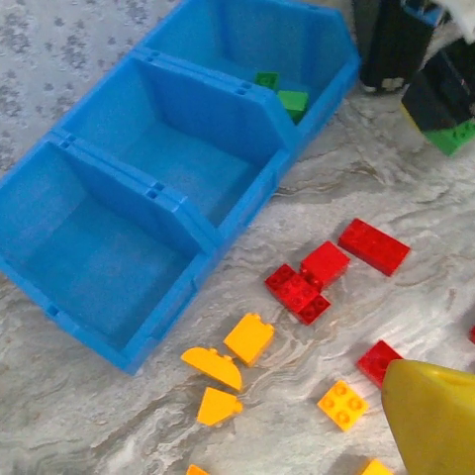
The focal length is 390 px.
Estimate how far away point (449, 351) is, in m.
0.359
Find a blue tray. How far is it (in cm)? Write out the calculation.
Position in the image: (111, 223)
Edge pixels: (102, 81), (252, 218)
Apparent span = sqrt((252 - 102)^2 + (218 - 81)^2) = 203 px
Real span: about 24.9 cm
Distance = focal length * real span / apparent span = 390 * 24.9 / 203 = 47.8 cm
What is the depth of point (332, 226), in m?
0.444
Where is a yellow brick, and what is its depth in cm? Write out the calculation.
Position in the image: (341, 405)
Edge pixels: (331, 418), (354, 392)
Apparent span = sqrt((354 - 331)^2 + (418 - 392)^2) = 35 px
Real span: about 3.1 cm
Distance = focal length * real span / apparent span = 390 * 3.1 / 35 = 34.5 cm
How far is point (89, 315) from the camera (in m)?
0.456
